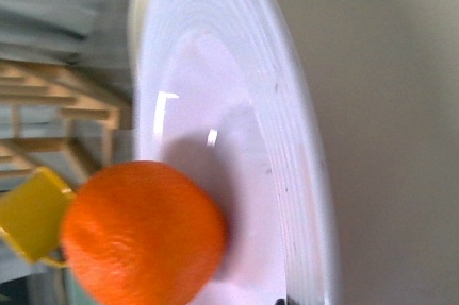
(1) To put the plate at (x=224, y=113) where the orange at (x=144, y=233) is, should it go right or left in the photo?
A: right B: left
Solution: B: left
(2) Would the orange at (x=144, y=233) be too wide to fit between fingers spread 0.027 m apart?
A: No B: Yes
Solution: B: Yes
